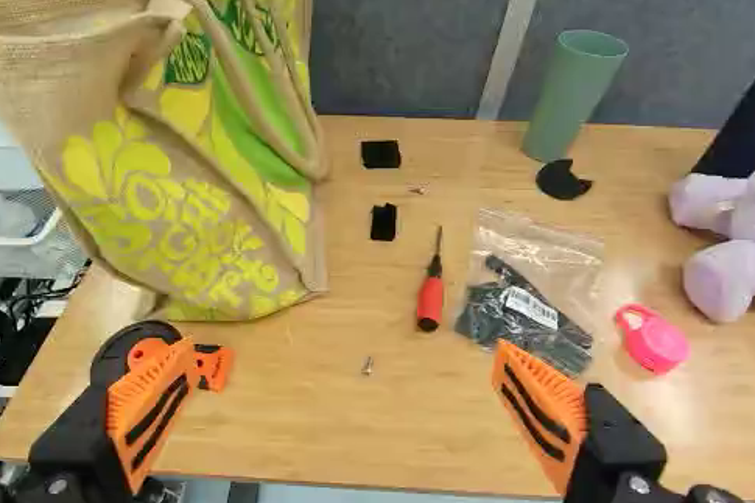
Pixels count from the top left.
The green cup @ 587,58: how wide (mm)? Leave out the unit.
78
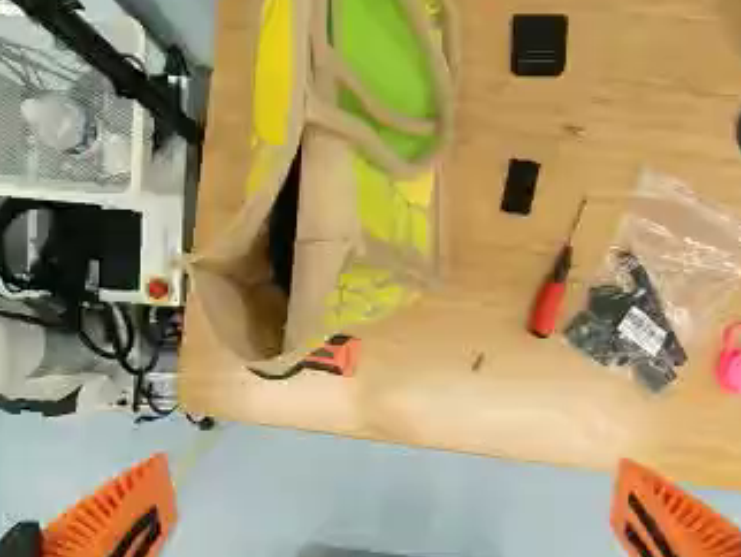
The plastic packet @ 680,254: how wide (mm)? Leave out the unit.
150
